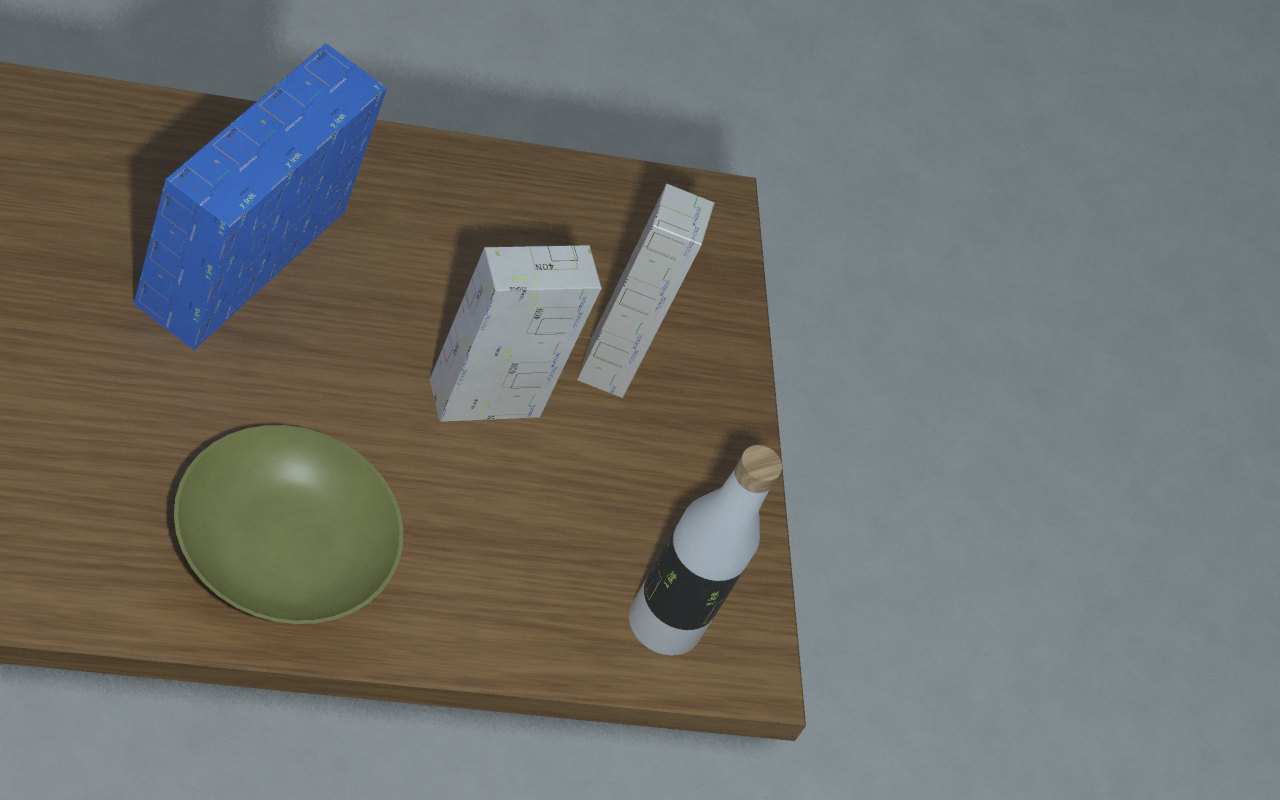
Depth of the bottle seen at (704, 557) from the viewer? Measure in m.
approx. 2.06 meters
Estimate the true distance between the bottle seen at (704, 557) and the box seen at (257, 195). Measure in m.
approx. 0.43 meters
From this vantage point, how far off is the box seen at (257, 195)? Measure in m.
approx. 2.09 meters
